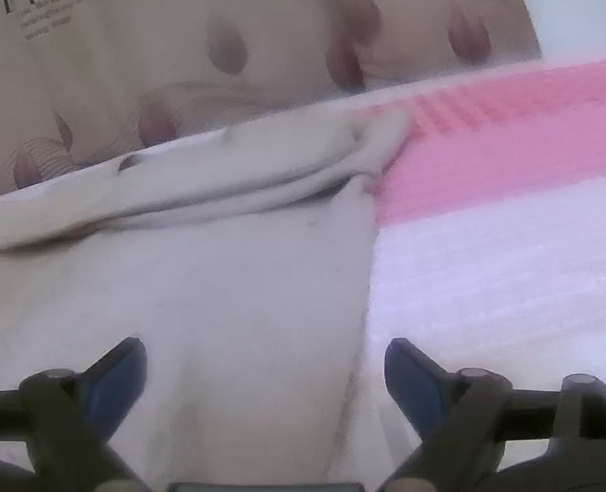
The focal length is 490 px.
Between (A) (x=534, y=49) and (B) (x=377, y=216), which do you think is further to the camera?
(A) (x=534, y=49)

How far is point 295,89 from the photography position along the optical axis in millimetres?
634

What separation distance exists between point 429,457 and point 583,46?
2.300ft

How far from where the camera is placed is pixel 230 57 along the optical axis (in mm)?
612

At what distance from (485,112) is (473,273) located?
264mm

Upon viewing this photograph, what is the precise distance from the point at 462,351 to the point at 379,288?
0.074 meters

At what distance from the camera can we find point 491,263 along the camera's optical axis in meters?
0.282

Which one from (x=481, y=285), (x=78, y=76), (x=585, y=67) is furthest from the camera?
(x=78, y=76)

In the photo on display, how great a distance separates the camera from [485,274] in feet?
0.902

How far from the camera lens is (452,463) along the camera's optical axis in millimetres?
64

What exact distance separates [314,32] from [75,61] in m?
0.335

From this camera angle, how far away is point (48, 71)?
0.604 m

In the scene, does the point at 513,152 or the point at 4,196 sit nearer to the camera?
the point at 513,152

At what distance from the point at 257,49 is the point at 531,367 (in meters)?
0.533

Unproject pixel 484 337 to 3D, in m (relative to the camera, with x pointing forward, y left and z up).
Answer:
(0.234, -0.092, -0.046)

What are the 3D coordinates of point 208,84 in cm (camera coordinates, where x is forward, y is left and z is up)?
(63.4, 12.6, 22.0)

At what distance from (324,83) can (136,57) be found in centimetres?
26.1

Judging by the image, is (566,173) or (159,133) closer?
(566,173)

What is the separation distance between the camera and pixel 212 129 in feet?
2.190

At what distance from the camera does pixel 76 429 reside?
67mm

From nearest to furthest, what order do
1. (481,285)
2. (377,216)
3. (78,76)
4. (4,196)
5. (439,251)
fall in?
1. (481,285)
2. (439,251)
3. (377,216)
4. (78,76)
5. (4,196)

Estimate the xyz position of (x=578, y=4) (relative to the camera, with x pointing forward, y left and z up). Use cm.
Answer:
(53.7, -38.6, 32.2)

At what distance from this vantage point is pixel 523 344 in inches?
8.74
